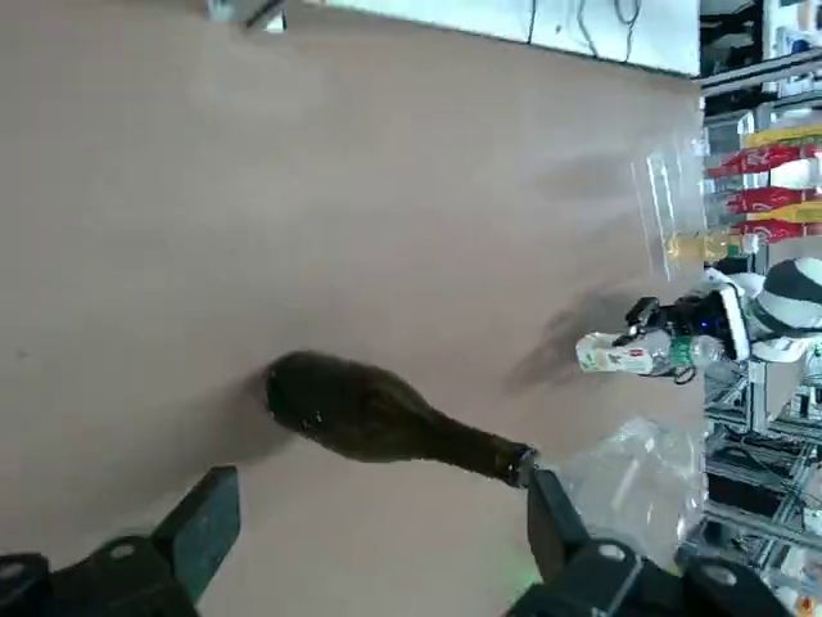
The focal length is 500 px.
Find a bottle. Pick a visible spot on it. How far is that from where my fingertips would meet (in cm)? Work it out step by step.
Where the fingertips would meet: pixel (386, 477), depth ≈ 15.6 cm
Bottle: pixel (352, 408), depth ≈ 42.7 cm
Forward = object depth - fingertip depth = 42.7 - 15.6 = 27.1 cm
Right of the fingertips ≈ -4.4 cm
Down from the fingertips ≈ 2.8 cm
Straight-line distance = √(forward² + right² + down²) = √(27.1² + (-4.4)² + 2.8²) = 27.6 cm
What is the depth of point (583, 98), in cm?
89.8
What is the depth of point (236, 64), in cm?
47.8
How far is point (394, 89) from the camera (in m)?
0.608
